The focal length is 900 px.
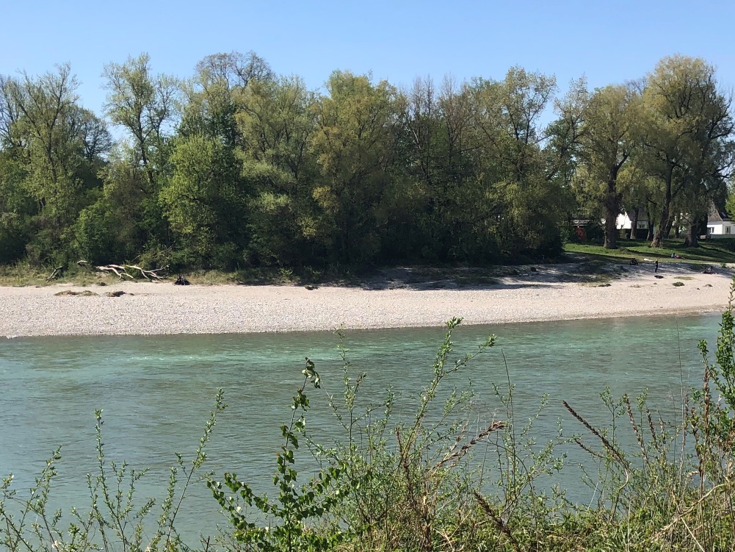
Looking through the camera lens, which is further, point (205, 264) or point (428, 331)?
point (205, 264)

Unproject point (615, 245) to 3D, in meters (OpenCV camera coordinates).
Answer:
(14.50, -1.76, 52.32)

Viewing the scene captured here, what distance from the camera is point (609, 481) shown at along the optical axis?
634cm

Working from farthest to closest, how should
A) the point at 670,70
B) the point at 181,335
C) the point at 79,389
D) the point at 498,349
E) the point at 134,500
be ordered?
the point at 670,70, the point at 181,335, the point at 498,349, the point at 79,389, the point at 134,500

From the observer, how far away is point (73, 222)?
40043 millimetres

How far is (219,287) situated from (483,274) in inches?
456

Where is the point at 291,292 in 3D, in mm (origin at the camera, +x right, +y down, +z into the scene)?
(-2908, 616, 34250)

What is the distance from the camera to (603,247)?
51.9m

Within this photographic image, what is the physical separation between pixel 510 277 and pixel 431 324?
42.5ft

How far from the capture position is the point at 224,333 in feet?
83.0

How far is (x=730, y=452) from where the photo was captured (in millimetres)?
5586

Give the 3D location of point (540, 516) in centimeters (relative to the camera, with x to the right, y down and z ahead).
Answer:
(109, 151, 564)

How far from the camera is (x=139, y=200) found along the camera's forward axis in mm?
39950

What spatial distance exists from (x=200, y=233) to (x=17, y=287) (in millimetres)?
7448

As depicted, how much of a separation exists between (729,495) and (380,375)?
12617 mm

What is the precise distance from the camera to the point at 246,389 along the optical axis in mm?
15992

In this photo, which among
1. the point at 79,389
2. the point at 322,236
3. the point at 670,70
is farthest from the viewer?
the point at 670,70

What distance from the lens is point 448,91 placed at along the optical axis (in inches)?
1796

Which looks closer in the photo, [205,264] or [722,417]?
[722,417]

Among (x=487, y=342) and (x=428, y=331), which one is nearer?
(x=487, y=342)

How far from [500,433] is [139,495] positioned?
3.72m

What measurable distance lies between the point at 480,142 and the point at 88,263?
19.3 m

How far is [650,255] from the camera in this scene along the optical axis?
4838 centimetres
